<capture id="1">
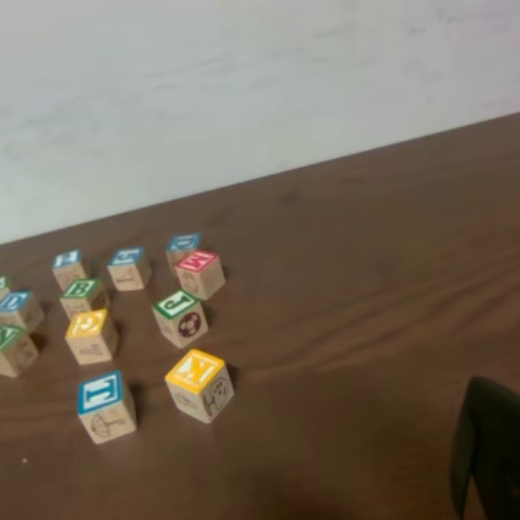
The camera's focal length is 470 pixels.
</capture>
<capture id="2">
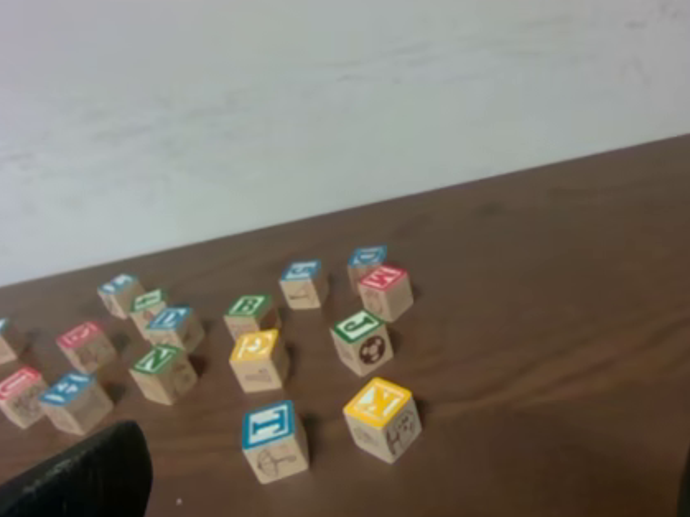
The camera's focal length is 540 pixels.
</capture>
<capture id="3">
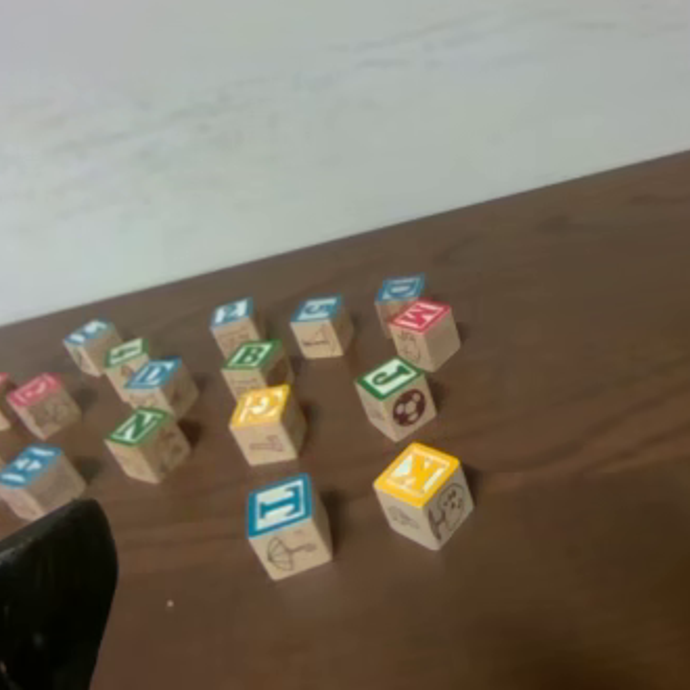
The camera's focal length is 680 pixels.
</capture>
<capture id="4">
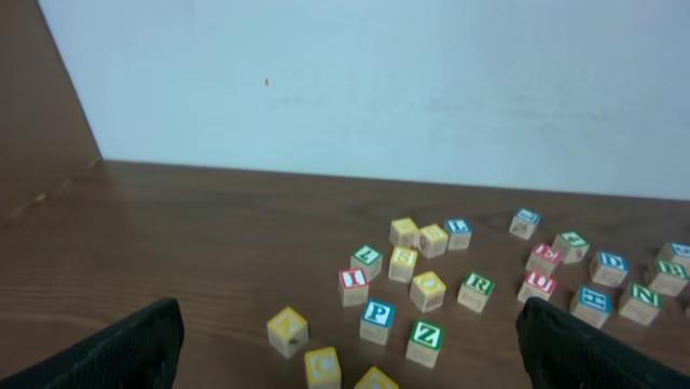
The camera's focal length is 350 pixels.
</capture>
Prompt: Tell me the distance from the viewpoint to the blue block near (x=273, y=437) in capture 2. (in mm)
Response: The depth of the blue block near (x=273, y=437) in capture 2 is 294 mm.

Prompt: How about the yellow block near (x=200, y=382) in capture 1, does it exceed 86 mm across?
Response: No

